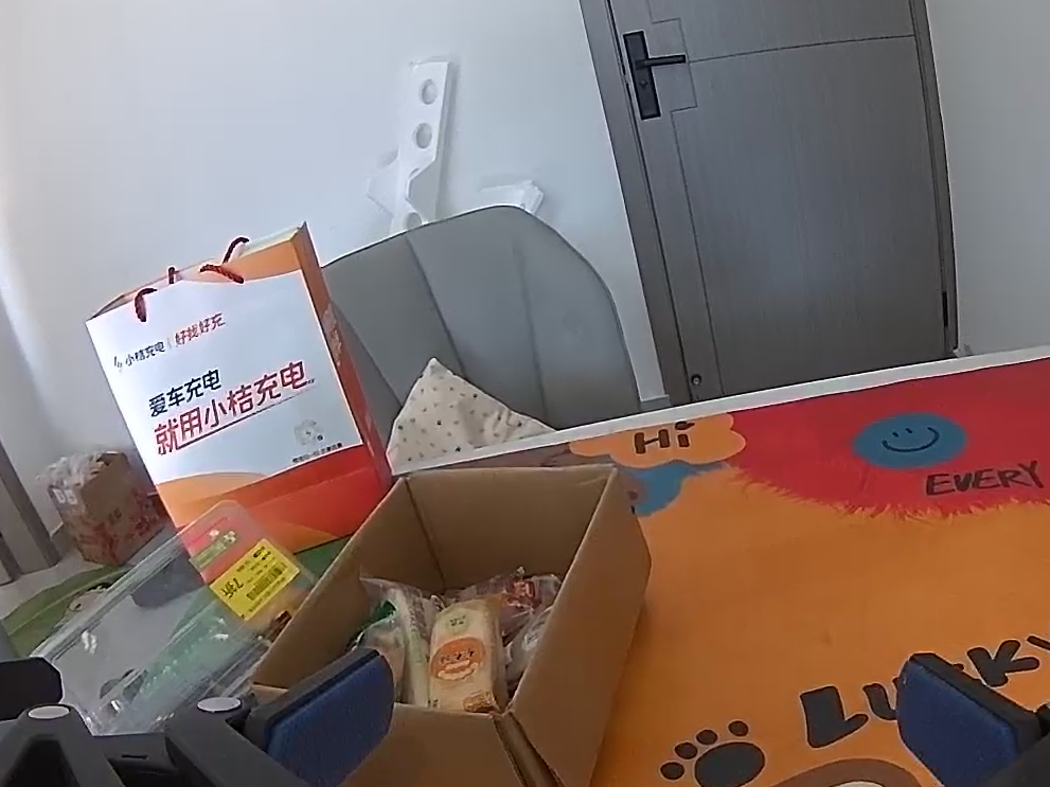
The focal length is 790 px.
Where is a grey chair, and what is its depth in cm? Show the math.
Location: (491, 340)
Edges: (448, 218), (503, 403)
Size in pixels = sqrt((503 - 448)^2 + (403 - 218)^2) = 193 px
Actual size ≈ 30.0 cm
Distance = focal length * actual size / size in pixels = 790 * 30.0 / 193 = 122.8 cm
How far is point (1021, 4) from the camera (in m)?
1.214
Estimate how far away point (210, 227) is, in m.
2.003
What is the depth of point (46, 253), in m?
2.001
